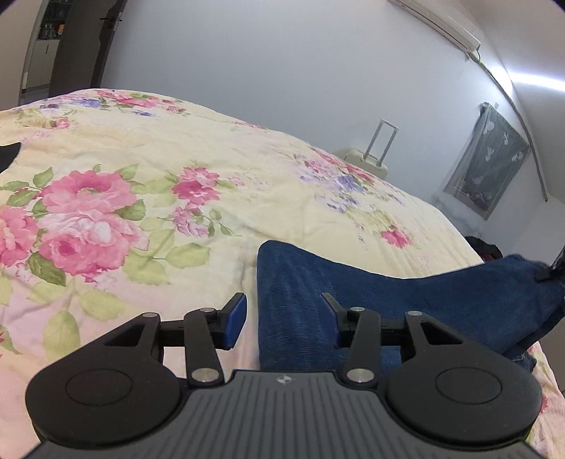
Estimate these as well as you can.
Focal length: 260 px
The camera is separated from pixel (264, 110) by 187.9 cm.
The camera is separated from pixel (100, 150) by 37.5 cm.
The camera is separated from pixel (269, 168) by 59.7 cm.
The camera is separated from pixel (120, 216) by 28.1 cm.
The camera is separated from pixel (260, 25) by 152.2 cm.
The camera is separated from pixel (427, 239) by 63.8 cm.
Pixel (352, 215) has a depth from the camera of 56.7 cm.
